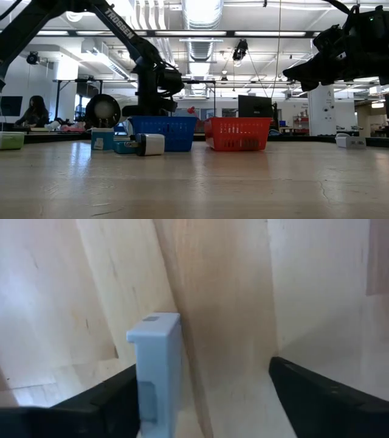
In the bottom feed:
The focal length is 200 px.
Quick sanity check: is the pale blue-white block near (x=154, y=373) closer than 10 cm to the end effector tips? Answer: Yes
